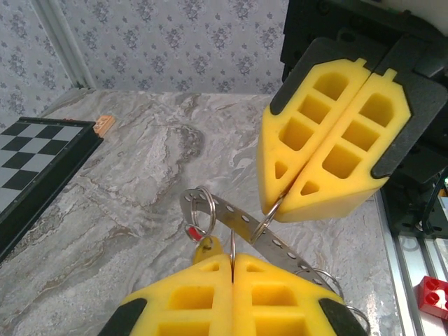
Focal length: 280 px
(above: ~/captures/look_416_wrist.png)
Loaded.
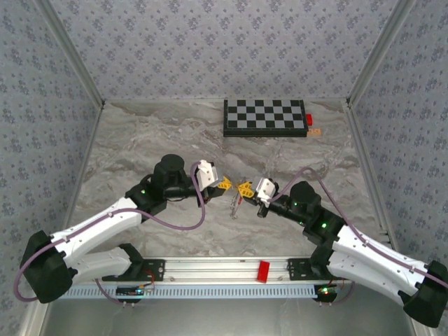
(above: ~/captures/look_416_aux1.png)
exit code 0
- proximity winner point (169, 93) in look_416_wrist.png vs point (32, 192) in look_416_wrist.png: point (32, 192) in look_416_wrist.png
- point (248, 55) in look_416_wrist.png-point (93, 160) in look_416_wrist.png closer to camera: point (93, 160) in look_416_wrist.png
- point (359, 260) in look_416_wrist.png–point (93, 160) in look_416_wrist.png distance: 18.4 in
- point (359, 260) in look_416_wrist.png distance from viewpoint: 13.2 in
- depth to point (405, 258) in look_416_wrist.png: 13.0 in
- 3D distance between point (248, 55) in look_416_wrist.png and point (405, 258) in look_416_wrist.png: 20.8 in
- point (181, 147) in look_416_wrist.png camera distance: 20.3 in
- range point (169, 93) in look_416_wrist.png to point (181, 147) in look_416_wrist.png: 8.5 in
